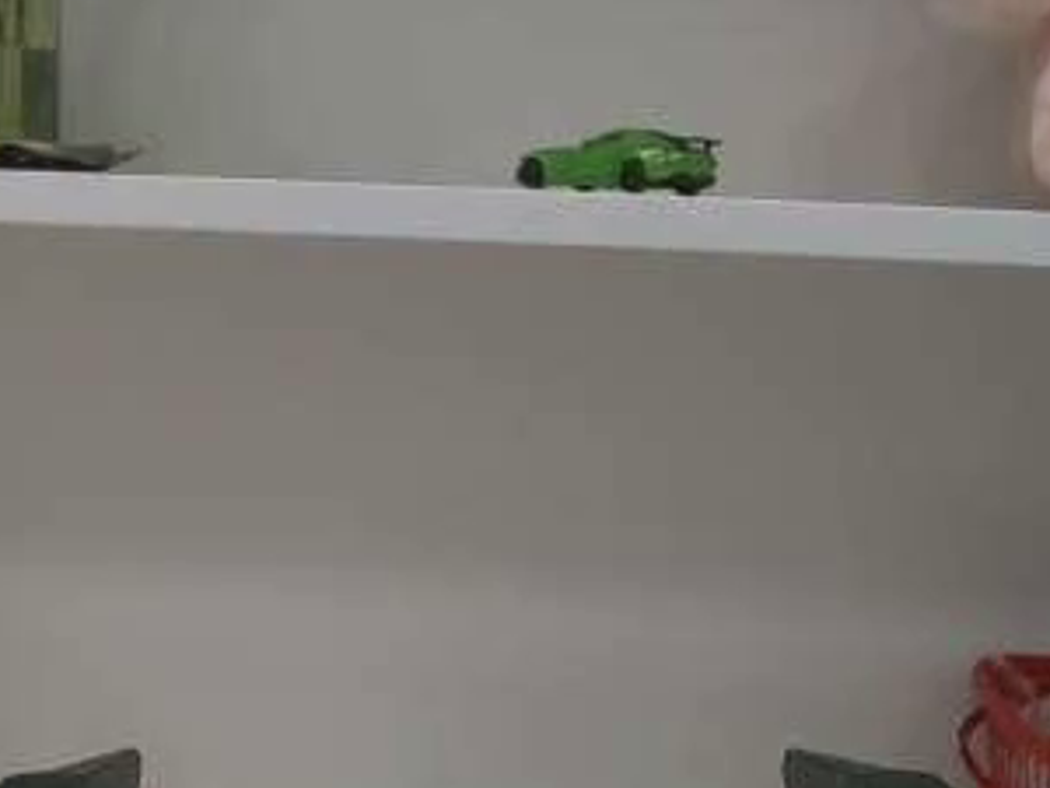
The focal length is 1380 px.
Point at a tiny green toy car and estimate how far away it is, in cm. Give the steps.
Pixel: (635, 162)
Endpoints: (523, 157), (715, 164)
Apparent size = sqrt((715 - 523)**2 + (164 - 157)**2) = 192 px
Actual size ~ 7.6 cm
Depth = focal length * actual size / apparent size = 1380 * 7.6 / 192 = 54.6 cm
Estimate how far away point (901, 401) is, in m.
0.72
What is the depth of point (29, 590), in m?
0.76
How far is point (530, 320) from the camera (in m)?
0.72
